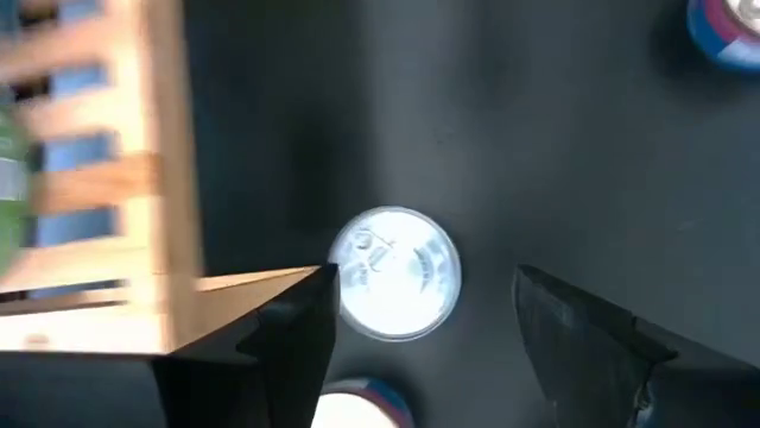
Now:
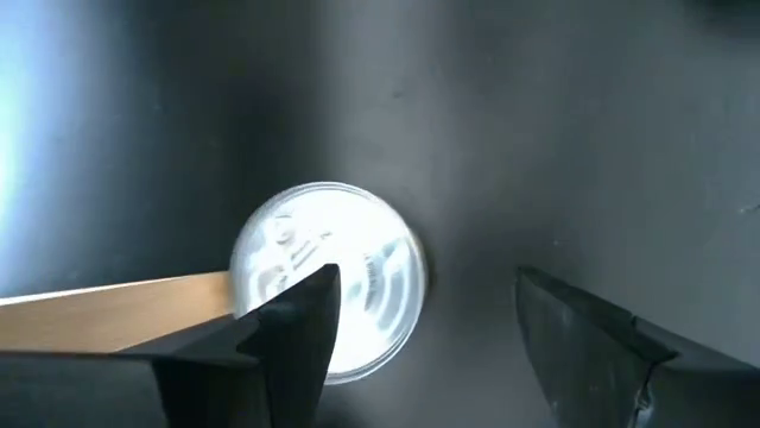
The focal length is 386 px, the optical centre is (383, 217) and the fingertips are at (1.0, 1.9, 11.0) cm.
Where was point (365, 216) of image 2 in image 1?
[419, 230]
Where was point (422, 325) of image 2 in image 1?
[458, 307]
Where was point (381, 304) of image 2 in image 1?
[431, 289]
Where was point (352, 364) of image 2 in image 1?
[410, 331]
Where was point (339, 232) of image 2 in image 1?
[401, 241]
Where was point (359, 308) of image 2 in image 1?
[416, 291]
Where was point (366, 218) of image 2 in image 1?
[419, 231]
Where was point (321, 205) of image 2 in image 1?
[389, 222]
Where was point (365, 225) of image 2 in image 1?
[419, 235]
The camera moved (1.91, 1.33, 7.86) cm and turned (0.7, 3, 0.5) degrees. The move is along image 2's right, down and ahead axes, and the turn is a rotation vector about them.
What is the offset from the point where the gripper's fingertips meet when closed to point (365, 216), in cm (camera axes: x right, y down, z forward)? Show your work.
Match in image 1: (419, 230)
Lens distortion: small
Without the rotation = (419, 230) rotated by (-0.7, -3, -0.5) degrees = (399, 234)
Shift in x = 399 − 365 = 34 px
Pixels from centre = 399 − 383 = 16 px
Depth = (focal length × move right − pixels from centre × move ahead) ÷ shift = (386 × 1.91 − 16 × 7.86) ÷ 34 = (737.26 − 125.76) ÷ 34 = 611.5 ÷ 34 = 18.0 cm
Right of the camera = (x − centre x) × depth ÷ focal length = (365 − 383) × 18.0 ÷ 386 = -0.8 cm
Down from the camera = (y − centre y) × depth ÷ focal length = (216 − 217) × 18.0 ÷ 386 = 0.0 cm
Offset = (right, down, depth) − fingertips = (-0.8, 0.0, 18.0) − (1.0, 1.9, 11.0) = (-1.8, -1.9, 7.0) cm
Between the fingers? no
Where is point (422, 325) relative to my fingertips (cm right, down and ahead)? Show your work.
Match in image 1: (458, 307)
Lens distortion: small, but the shift is too small to rely on once the turn is undone
Estimated depth ≈ 18.9 cm
Right of the camera = (x − centre x) × depth ÷ focal length = (422 − 383) × 18.9 ÷ 386 = 1.9 cm
Down from the camera = (y − centre y) × depth ÷ focal length = (325 − 217) × 18.9 ÷ 386 = 5.3 cm
Offset = (right, down, depth) − fingertips = (1.9, 5.3, 18.9) − (1.0, 1.9, 11.0) = (0.9, 3.4, 7.9) cm
Between the fingers? no
